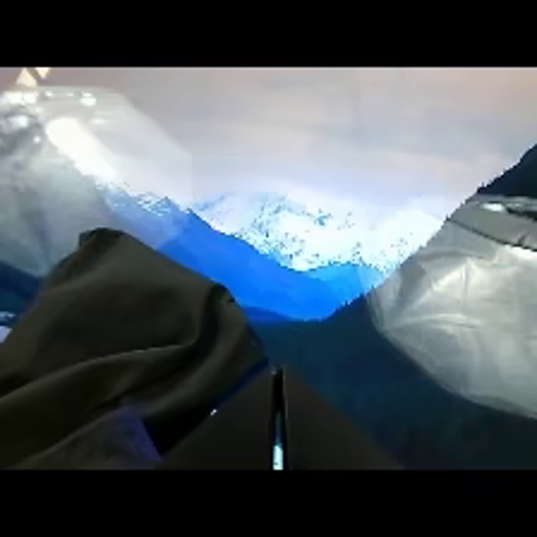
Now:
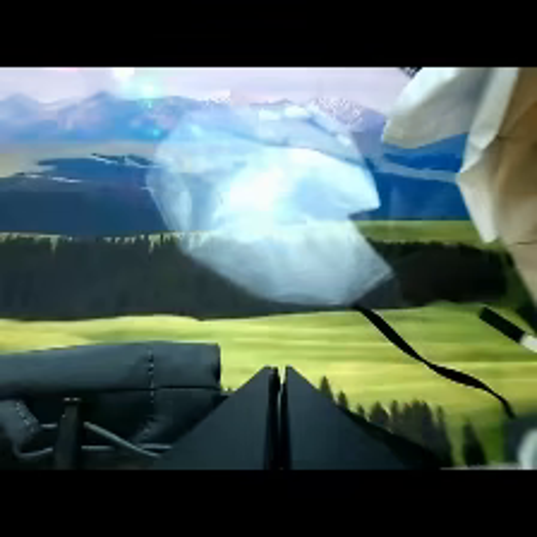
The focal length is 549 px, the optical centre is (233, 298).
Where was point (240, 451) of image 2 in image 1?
on the gripper
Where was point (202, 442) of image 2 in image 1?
on the gripper
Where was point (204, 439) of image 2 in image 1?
on the gripper
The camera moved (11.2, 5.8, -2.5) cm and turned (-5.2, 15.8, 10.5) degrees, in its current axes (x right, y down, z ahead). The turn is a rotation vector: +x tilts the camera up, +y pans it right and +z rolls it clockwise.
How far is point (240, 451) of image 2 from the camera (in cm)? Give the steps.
Match in image 1: it moves with the camera, so can't triangulate
Depth ≈ 11.0 cm
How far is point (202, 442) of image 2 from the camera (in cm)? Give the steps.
Match in image 1: it moves with the camera, so can't triangulate
Depth ≈ 11.4 cm
